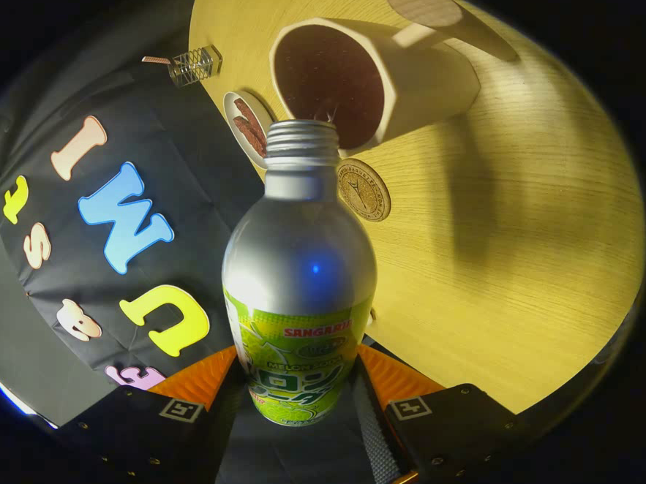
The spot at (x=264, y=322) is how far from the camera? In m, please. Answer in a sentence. The spot at (x=264, y=322) has a depth from the camera of 0.080 m.
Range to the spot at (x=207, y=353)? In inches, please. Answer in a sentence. Along the camera's viewing axis, the spot at (x=207, y=353) is 30.0 in out.
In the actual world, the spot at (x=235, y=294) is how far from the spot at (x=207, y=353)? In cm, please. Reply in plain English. Straight-line distance, the spot at (x=235, y=294) to the spot at (x=207, y=353): 92.9 cm.
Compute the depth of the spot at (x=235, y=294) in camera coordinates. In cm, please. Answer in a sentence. Relative to the camera, the spot at (x=235, y=294) sits at a depth of 8.2 cm.
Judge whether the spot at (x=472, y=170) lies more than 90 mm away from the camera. Yes
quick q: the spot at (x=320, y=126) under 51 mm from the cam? No
